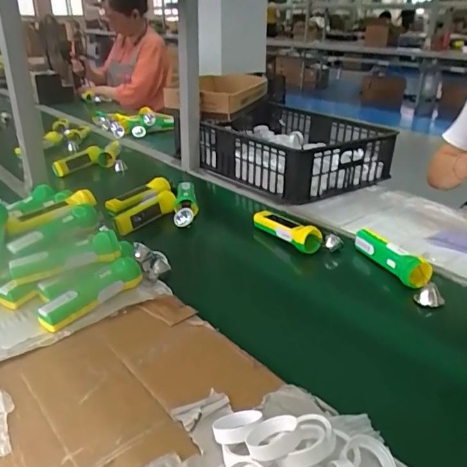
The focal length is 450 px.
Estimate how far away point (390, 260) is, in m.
0.789
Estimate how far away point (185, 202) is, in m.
1.029
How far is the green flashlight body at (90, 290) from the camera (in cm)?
68.7
